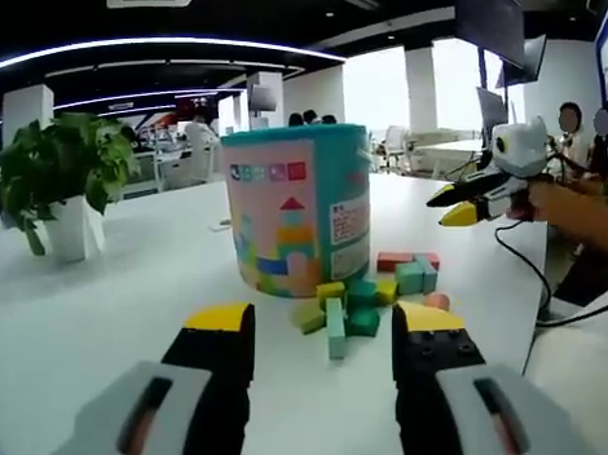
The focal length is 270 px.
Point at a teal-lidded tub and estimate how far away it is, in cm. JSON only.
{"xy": [296, 180], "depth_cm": 28.7}
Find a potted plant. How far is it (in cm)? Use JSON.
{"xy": [84, 180], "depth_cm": 36.5}
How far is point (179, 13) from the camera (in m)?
2.913
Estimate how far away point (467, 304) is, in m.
0.265
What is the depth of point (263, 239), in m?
0.310
